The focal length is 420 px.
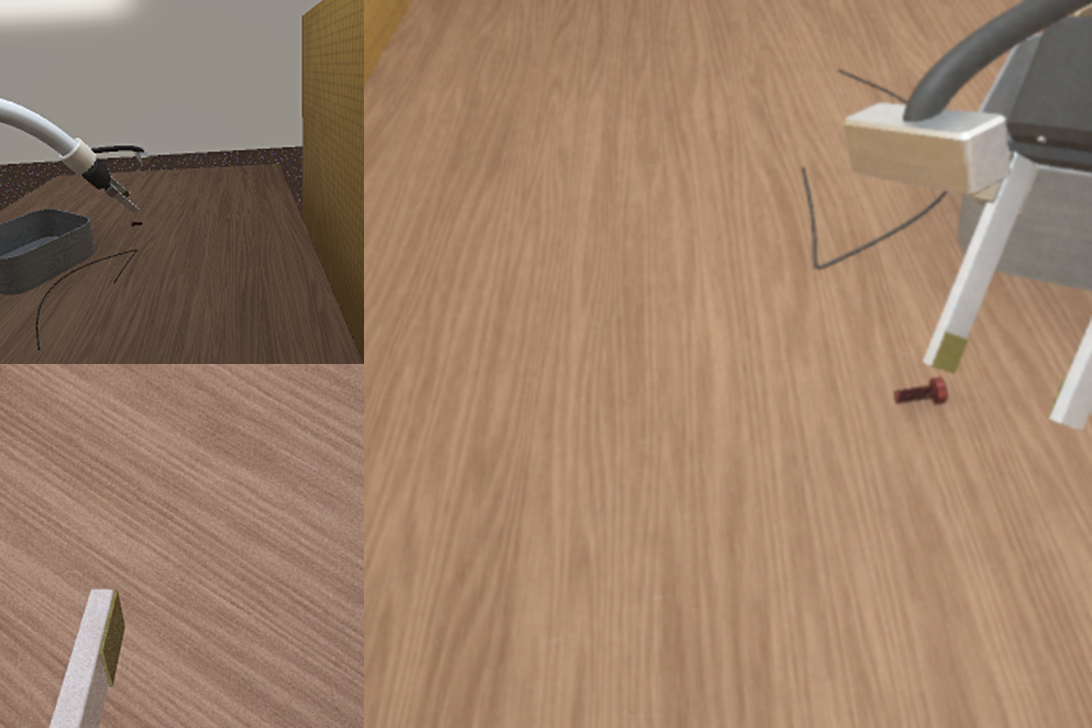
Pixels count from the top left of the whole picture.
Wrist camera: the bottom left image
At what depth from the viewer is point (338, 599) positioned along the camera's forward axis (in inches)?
6.27

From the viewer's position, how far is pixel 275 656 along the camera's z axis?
0.17 meters

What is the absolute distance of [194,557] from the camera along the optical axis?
176 mm

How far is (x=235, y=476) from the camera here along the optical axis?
16.5 cm

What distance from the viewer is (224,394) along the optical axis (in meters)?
0.16

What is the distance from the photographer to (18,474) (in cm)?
19.9

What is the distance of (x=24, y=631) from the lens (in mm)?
211

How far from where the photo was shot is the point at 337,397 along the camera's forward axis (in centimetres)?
14.8

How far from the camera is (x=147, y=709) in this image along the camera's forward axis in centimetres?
19.4
